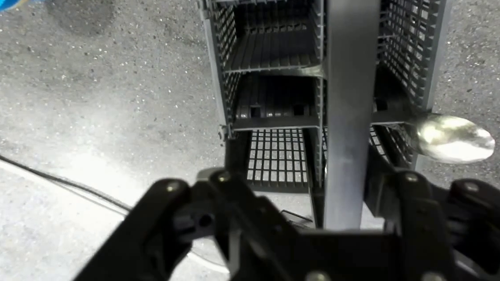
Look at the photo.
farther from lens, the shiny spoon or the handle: shiny spoon
